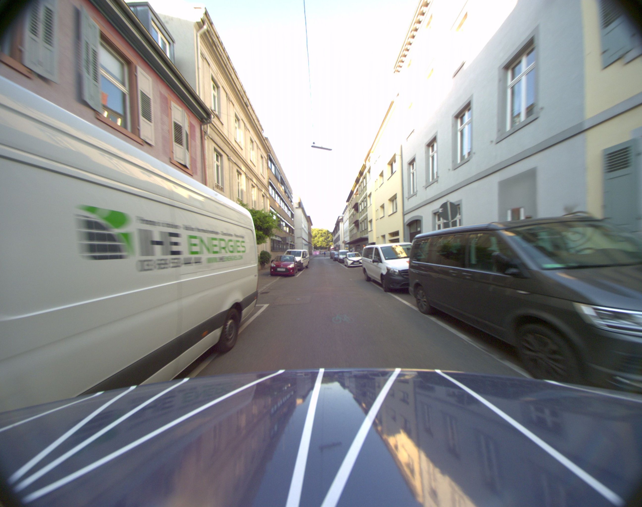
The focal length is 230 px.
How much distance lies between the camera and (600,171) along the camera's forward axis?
4813 millimetres

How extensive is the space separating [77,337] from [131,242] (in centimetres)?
76

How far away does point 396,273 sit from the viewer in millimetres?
7963

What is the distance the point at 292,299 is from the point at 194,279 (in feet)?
19.6

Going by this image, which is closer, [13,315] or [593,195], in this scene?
[13,315]

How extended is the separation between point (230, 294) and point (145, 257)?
179 centimetres

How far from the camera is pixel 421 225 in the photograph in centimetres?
1350

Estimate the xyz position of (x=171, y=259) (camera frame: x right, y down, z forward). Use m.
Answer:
(-1.54, 0.03, 2.31)

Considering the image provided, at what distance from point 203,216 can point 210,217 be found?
17 centimetres

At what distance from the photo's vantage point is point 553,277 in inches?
98.8

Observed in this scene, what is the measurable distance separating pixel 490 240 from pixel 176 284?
4107 mm

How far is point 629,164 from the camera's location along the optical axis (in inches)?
170

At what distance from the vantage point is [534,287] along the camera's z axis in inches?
100

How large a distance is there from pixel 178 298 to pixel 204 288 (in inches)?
20.3

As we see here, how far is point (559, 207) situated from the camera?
5.65 m

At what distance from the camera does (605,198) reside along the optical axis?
469cm

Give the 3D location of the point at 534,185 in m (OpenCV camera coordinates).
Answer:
(5.87, -1.95, 6.23)

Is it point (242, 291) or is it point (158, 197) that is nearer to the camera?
point (158, 197)

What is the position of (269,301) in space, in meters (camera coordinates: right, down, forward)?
(-1.91, 1.66, 8.15)

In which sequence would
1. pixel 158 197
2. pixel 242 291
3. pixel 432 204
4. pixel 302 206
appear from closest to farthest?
pixel 158 197
pixel 242 291
pixel 432 204
pixel 302 206

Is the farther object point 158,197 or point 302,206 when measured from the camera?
point 302,206

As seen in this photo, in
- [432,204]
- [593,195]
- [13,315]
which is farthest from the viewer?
[432,204]

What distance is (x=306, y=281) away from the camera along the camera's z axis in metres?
13.4
